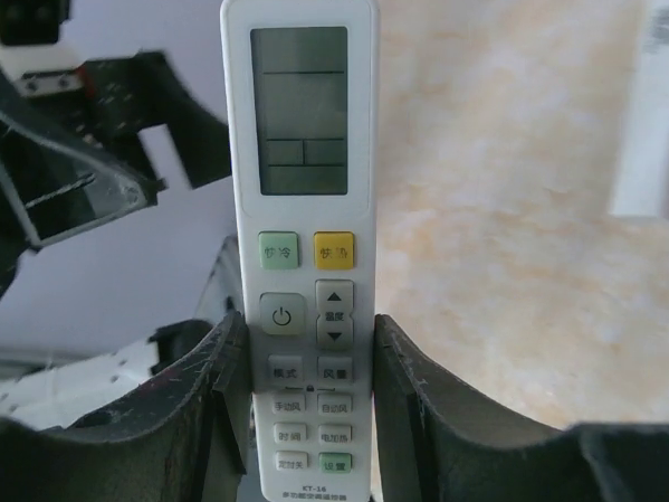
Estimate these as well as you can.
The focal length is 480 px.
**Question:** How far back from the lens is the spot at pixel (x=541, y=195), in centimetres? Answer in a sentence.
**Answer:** Measured from the camera, the spot at pixel (x=541, y=195) is 36.2 centimeters away.

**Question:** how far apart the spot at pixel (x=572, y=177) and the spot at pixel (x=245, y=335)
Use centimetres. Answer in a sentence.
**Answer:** The estimated distance from the spot at pixel (x=245, y=335) to the spot at pixel (x=572, y=177) is 30.1 centimeters.

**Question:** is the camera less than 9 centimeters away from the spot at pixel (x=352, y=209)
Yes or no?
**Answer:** No.

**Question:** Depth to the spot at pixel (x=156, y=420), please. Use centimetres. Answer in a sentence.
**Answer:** Looking through the camera, the spot at pixel (x=156, y=420) is about 6.9 centimeters away.

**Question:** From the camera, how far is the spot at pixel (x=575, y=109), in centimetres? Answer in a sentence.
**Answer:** The camera sees the spot at pixel (x=575, y=109) at a depth of 35.3 centimeters.

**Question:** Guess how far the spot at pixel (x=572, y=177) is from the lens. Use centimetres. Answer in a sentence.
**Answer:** The photo places the spot at pixel (x=572, y=177) at a depth of 34.4 centimeters.

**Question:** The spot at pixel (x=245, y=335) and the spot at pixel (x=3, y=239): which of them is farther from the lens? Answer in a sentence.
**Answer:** Given the spot at pixel (x=245, y=335) and the spot at pixel (x=3, y=239), the farther one from the lens is the spot at pixel (x=3, y=239).

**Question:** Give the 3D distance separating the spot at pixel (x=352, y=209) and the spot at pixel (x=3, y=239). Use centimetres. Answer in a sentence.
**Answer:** The actual distance between the spot at pixel (x=352, y=209) and the spot at pixel (x=3, y=239) is close to 34.2 centimeters.

